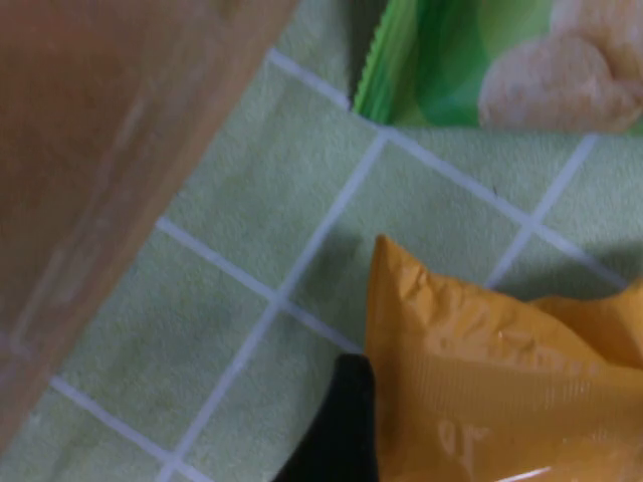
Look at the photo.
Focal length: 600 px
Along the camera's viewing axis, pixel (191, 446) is 16 centimeters out.
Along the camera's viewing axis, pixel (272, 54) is 15 centimeters out.
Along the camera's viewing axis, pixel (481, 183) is 15 centimeters out.
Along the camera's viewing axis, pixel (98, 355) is 16 centimeters out.
